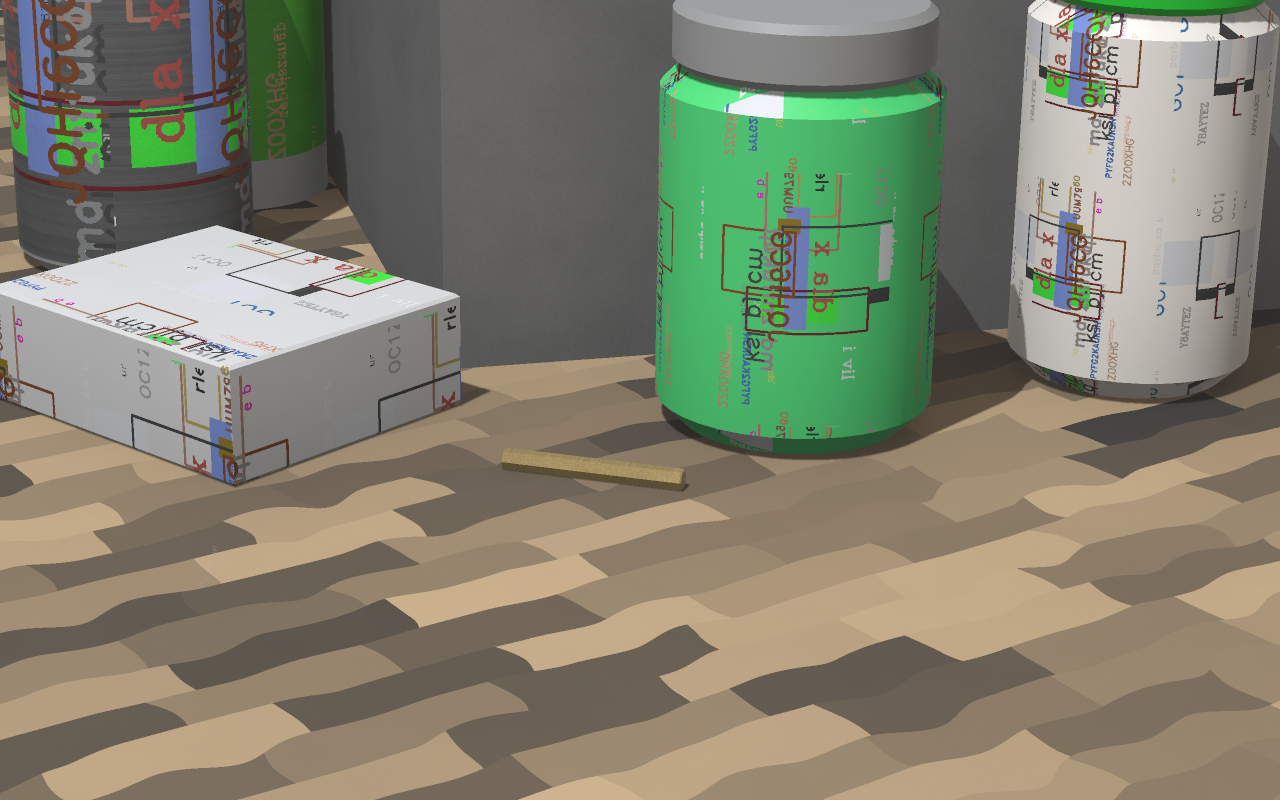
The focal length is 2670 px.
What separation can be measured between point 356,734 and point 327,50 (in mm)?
387

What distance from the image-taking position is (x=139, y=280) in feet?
2.10

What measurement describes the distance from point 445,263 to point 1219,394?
0.19 metres

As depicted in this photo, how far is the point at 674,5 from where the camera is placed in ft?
1.99

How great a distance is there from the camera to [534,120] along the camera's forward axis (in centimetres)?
65.3

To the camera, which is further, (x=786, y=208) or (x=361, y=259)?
(x=361, y=259)

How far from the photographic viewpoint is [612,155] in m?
0.66

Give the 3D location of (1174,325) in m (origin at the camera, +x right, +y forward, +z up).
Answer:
(0.129, 0.643, 0.018)

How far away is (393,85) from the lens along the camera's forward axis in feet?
2.33

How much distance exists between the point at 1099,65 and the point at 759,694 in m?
0.20

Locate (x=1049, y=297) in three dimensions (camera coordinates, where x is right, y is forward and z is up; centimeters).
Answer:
(10.0, 65.2, 2.5)

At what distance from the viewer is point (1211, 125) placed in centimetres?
62.8

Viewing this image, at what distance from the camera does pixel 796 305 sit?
59.8 centimetres

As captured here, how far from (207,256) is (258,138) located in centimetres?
14.3

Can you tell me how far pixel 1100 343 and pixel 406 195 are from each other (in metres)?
0.19

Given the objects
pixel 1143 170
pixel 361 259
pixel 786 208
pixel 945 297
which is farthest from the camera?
pixel 361 259

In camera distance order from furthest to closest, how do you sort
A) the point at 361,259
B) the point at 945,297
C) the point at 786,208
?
the point at 361,259, the point at 945,297, the point at 786,208

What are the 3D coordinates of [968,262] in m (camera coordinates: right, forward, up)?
(0.086, 0.697, 0.036)

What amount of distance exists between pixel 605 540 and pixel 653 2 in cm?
15.2

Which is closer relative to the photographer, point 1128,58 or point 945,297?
point 1128,58

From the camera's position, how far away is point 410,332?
0.62 meters

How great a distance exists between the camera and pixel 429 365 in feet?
2.08

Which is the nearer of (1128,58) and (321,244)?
(1128,58)
